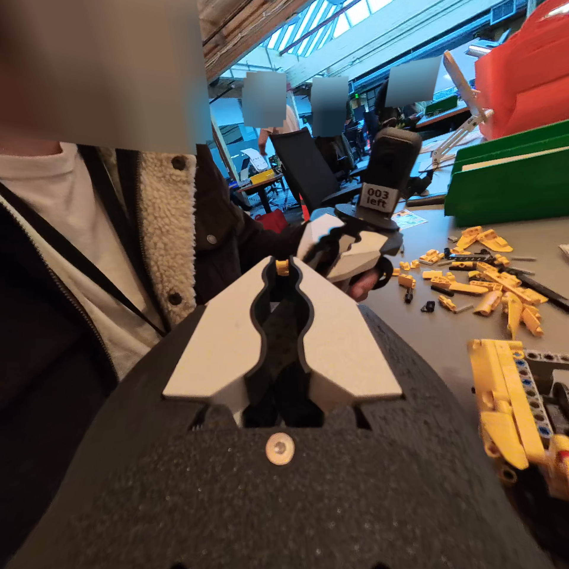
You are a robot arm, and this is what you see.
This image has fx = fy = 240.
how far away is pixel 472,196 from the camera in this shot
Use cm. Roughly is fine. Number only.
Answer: 40
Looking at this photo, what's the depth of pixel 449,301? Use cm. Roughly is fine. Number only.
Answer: 29
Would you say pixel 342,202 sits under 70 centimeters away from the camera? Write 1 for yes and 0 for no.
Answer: 0
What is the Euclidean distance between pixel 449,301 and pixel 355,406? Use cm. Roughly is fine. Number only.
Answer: 29
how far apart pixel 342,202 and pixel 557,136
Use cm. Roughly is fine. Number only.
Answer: 60
